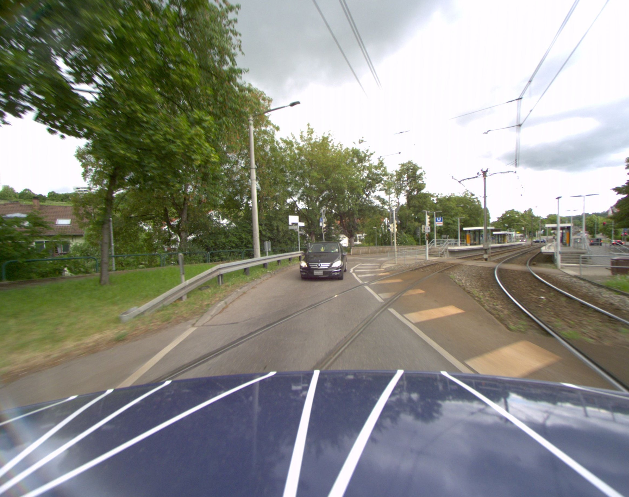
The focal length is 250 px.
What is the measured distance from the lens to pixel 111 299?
6.55m

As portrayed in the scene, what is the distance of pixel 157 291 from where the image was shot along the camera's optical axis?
7593 millimetres

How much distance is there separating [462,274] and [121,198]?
22.4 m

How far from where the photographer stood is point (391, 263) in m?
17.0

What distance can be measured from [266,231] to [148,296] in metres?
15.1

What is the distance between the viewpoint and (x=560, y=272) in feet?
42.8

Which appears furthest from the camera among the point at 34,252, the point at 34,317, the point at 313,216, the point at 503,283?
the point at 313,216

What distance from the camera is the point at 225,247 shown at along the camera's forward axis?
762 inches

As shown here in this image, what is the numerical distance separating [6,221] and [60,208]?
28.5 m

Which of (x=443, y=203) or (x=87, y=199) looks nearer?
(x=87, y=199)

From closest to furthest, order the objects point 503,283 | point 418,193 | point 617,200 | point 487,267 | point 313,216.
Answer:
point 503,283, point 487,267, point 313,216, point 418,193, point 617,200

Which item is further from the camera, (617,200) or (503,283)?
(617,200)

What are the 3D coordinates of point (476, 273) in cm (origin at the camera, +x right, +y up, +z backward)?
(857, -129, -1296)

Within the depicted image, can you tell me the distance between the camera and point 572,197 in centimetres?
1852

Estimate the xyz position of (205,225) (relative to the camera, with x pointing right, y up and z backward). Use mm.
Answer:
(-7562, 1562, -17204)

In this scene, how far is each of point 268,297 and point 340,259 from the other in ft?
15.8

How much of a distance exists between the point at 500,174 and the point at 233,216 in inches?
893

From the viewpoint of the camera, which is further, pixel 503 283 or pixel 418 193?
pixel 418 193

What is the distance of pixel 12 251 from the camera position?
35.7ft

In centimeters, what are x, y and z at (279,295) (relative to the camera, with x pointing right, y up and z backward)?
(-111, -148, -782)

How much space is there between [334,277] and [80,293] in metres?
8.57

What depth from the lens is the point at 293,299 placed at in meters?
7.23

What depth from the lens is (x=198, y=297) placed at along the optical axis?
6668mm
